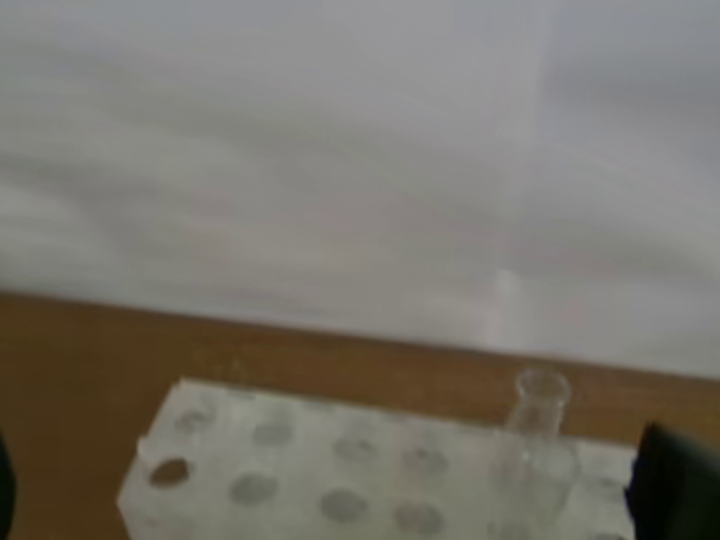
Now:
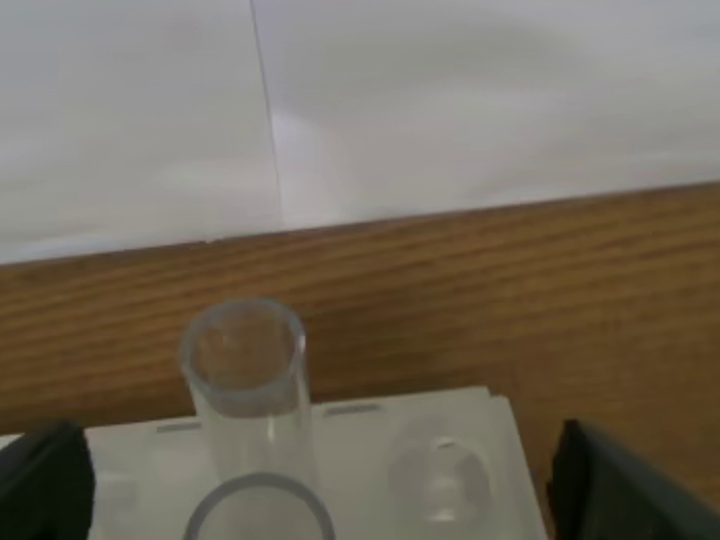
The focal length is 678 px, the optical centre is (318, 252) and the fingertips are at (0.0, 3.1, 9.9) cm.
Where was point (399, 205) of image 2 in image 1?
[568, 350]
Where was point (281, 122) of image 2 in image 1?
[502, 279]
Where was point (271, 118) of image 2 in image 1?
[496, 275]
